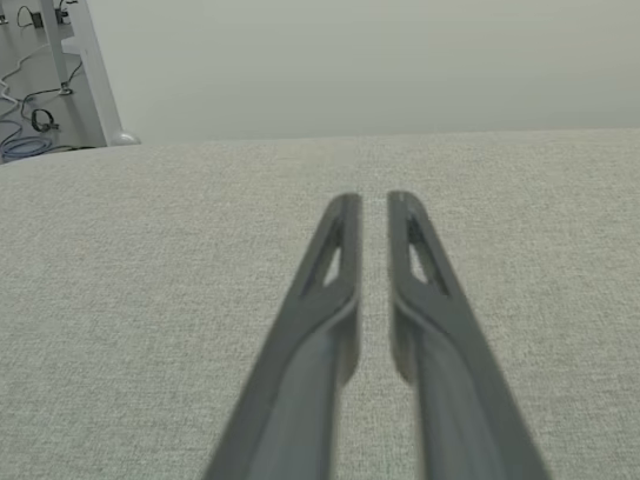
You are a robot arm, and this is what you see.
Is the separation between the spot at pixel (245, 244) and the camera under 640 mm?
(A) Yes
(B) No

A

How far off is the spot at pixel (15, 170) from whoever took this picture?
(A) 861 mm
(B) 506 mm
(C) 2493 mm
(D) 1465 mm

B

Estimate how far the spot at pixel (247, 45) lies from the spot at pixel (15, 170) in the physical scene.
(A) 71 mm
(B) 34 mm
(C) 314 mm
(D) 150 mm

C

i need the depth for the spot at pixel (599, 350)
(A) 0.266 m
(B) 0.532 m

A

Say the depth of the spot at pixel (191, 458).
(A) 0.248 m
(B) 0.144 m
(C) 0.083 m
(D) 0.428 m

A

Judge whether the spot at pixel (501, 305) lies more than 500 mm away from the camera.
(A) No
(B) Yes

A

